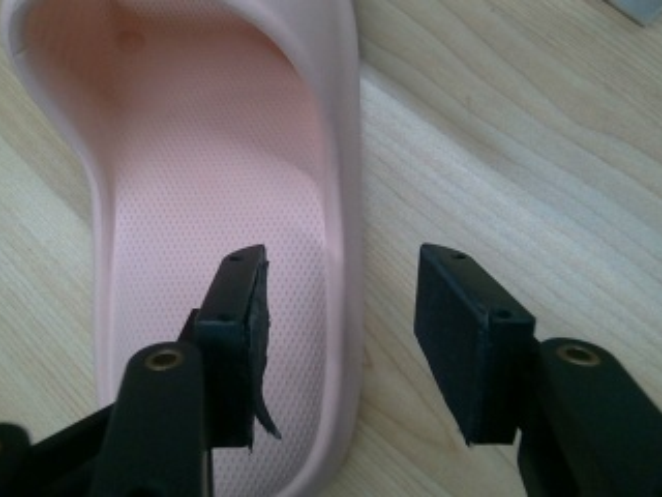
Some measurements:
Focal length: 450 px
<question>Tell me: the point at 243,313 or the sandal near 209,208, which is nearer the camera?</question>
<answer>The point at 243,313</answer>
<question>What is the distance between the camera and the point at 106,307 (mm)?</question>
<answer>142 mm</answer>
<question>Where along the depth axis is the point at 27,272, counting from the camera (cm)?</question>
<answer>17.2 cm</answer>
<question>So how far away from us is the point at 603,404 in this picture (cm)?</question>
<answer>6.1 cm</answer>
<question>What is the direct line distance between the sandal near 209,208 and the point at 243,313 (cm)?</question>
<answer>8.2 cm</answer>
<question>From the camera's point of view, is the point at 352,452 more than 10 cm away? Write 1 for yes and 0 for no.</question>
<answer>1</answer>
